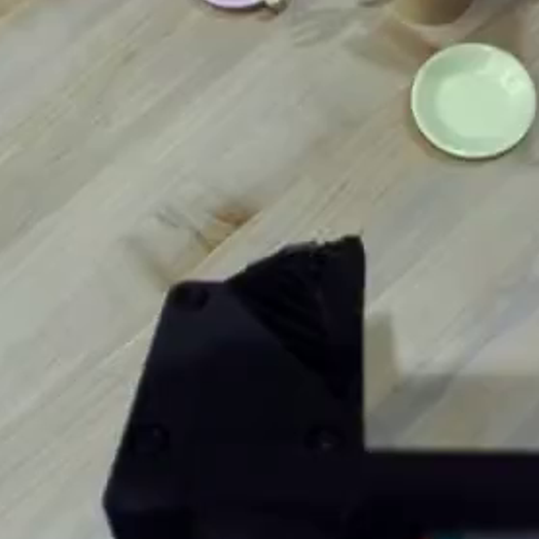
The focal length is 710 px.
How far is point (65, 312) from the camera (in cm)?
43.7
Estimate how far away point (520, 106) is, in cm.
45.4
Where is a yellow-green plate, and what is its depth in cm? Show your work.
Location: (473, 92)
Edges: (411, 101), (536, 101)
Apparent size = 536 - 411 = 125 px
True size ≈ 7.9 cm
Distance from the camera = focal length · true size / apparent size = 710 · 7.9 / 125 = 44.9 cm
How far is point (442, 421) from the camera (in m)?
0.407
